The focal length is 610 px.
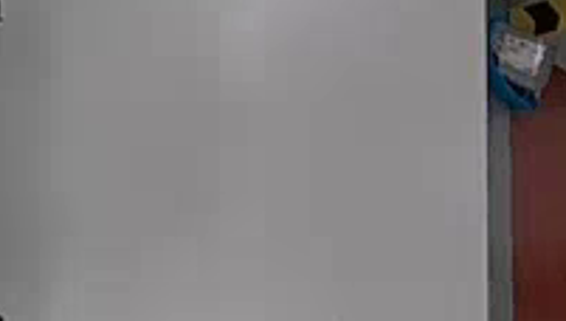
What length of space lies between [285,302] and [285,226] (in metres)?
0.043

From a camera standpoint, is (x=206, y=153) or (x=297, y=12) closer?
(x=206, y=153)

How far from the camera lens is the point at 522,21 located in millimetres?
2322

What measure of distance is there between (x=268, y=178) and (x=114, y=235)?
10.4 cm

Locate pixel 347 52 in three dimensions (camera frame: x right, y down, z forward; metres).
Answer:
(0.043, -0.073, 0.418)

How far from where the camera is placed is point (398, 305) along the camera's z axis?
0.417 m

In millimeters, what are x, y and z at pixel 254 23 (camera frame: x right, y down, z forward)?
(-17, -81, 364)

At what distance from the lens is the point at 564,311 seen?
7.611ft

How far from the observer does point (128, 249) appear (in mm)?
287

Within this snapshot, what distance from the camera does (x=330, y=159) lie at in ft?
1.285

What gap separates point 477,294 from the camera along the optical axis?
1.577 feet

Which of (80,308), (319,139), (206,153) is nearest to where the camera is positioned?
(80,308)

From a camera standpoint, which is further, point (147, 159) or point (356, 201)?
point (356, 201)

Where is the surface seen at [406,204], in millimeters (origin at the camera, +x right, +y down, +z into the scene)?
(86, 31, 438)

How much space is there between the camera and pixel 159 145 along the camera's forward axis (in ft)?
1.006

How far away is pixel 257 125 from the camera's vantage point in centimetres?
35.4

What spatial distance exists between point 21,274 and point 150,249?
0.064m

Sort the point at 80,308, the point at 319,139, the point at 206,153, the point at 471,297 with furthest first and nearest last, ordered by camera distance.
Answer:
the point at 471,297
the point at 319,139
the point at 206,153
the point at 80,308

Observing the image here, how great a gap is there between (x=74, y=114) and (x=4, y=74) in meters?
0.035

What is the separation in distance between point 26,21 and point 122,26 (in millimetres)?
49

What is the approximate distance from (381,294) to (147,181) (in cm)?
18.7

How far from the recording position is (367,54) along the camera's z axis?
43.2 cm
